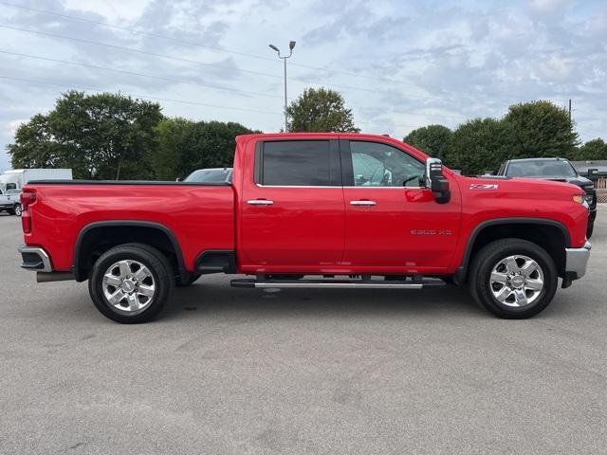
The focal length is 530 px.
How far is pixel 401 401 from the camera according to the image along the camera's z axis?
138 inches

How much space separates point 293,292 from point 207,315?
4.61 feet

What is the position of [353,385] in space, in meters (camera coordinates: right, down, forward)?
(0.36, 1.14, 3.78)

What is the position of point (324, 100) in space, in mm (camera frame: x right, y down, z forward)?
(2420, -14356, 59562)

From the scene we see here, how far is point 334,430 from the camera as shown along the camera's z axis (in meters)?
3.12

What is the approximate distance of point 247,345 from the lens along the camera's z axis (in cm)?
468

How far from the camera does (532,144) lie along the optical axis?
146ft

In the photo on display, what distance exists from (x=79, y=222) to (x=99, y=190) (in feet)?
1.25

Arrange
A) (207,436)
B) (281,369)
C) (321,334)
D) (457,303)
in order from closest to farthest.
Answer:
(207,436) < (281,369) < (321,334) < (457,303)

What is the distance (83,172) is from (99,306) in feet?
173

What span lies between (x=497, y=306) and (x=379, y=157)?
6.37 ft

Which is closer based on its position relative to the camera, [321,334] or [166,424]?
[166,424]

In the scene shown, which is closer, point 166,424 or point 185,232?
point 166,424

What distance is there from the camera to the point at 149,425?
3.22 metres

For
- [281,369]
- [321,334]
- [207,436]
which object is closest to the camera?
[207,436]

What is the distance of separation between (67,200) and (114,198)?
0.47 meters

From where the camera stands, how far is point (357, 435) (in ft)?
10.1

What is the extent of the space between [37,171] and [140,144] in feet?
70.5

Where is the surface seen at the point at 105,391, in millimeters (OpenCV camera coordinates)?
(-1393, 1159, 3701)

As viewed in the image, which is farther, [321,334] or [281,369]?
[321,334]

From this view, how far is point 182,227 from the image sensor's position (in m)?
5.29

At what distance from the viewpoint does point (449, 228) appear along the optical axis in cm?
529

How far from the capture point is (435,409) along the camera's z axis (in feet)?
11.1
